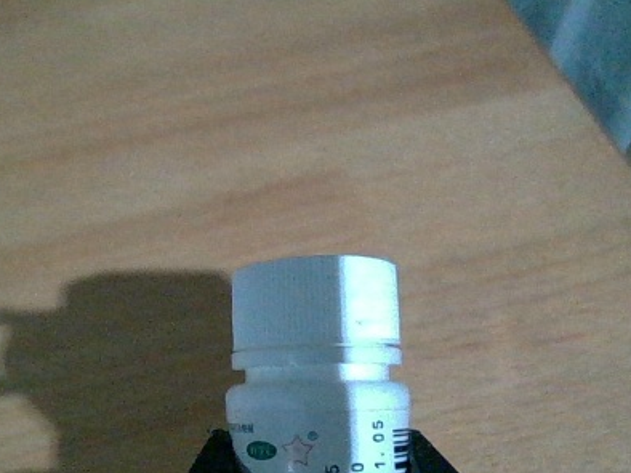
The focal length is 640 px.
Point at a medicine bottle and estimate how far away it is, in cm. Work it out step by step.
Location: (319, 414)
Edge pixels: (237, 463), (405, 458)
Size in the image = √((405 - 237)² + (463 - 458)²) = 168 px
Real size ≈ 2.4 cm
Depth = focal length · real size / size in the image = 640 · 2.4 / 168 = 9.1 cm
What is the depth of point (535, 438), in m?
0.153
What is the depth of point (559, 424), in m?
0.154
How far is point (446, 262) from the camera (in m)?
0.181
